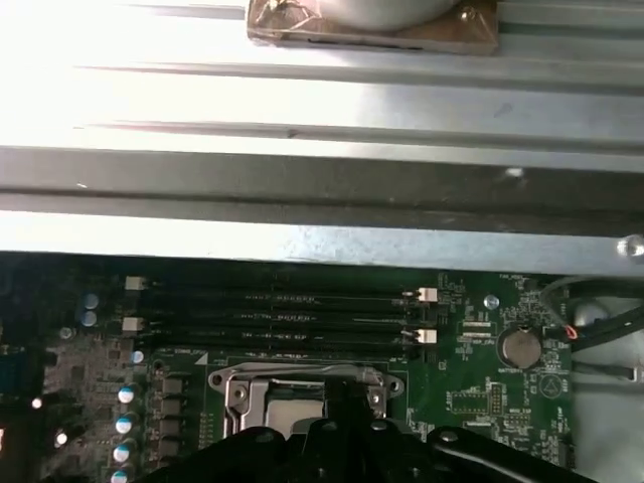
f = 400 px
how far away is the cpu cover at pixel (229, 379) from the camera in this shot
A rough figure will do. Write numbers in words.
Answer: two hundred six millimetres
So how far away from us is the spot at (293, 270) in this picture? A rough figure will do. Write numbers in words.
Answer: two hundred fourteen millimetres
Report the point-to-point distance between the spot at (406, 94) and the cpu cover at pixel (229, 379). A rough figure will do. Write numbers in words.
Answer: two hundred millimetres
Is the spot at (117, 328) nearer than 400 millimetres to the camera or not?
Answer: yep
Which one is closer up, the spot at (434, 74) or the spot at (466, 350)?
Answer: the spot at (466, 350)
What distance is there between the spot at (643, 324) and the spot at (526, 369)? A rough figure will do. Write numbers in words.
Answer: seventy-five millimetres
